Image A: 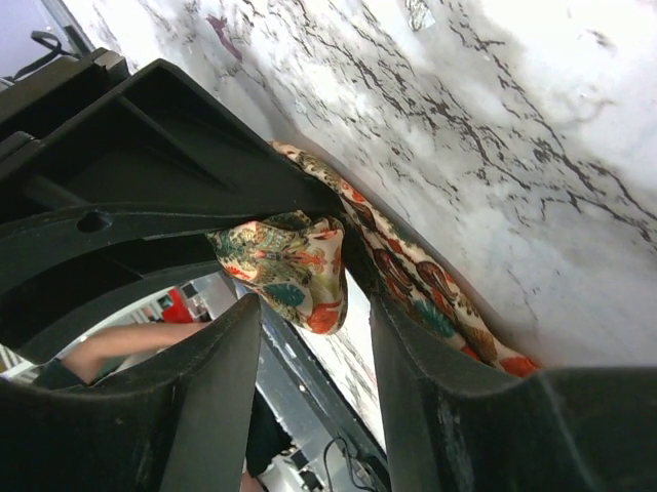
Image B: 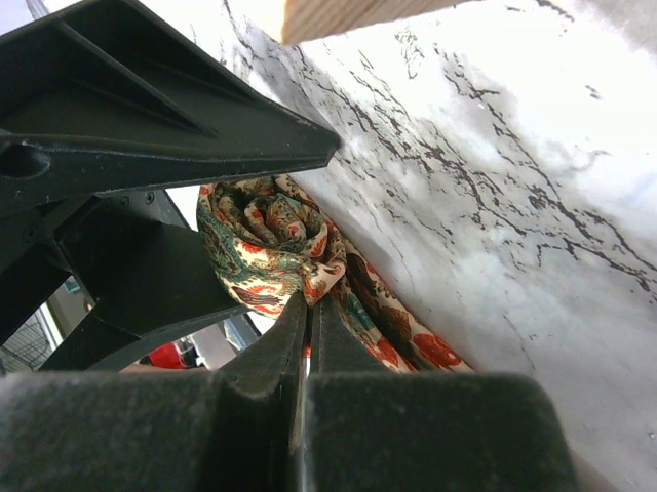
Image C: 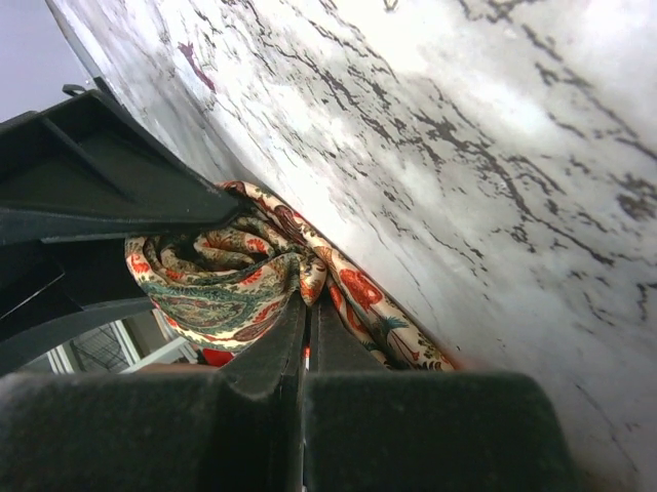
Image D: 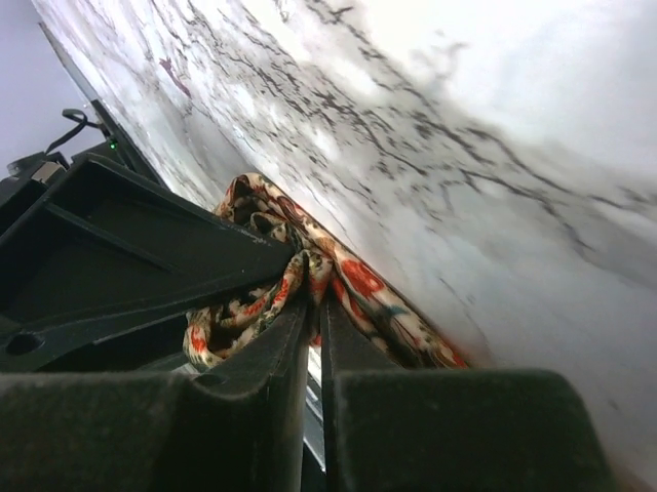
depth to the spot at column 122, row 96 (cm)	33.0
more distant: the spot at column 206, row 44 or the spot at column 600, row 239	spot at column 206, row 44
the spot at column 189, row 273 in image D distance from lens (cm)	12.9
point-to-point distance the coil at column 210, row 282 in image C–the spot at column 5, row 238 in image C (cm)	7.3
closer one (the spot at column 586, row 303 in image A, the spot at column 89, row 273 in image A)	spot at column 586, row 303 in image A
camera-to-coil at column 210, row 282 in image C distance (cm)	13.1
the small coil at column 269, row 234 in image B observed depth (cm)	14.5
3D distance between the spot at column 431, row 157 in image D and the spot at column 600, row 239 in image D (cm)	2.9
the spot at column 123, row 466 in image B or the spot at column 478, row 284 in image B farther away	spot at column 478, row 284 in image B
